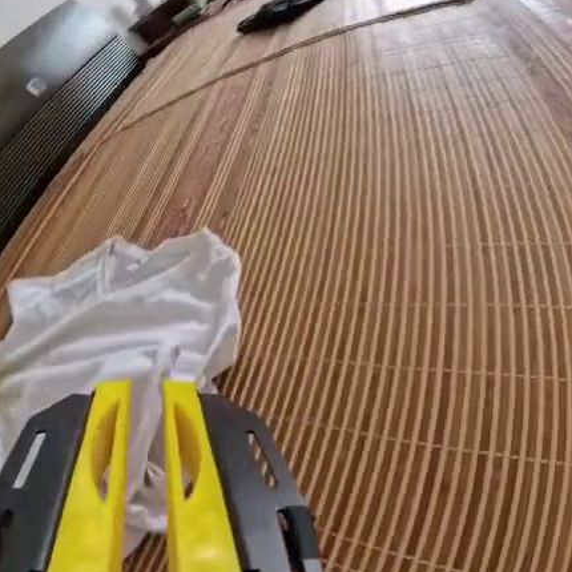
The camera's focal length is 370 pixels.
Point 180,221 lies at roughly 23.1 inches from the camera.
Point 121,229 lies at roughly 26.9 inches from the camera.
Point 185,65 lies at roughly 49.2 inches from the camera.
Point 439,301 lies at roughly 13.0 inches from the camera.
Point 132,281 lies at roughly 21.2 inches from the camera.
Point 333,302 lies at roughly 14.8 inches from the camera.
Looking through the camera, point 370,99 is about 22.2 inches away.
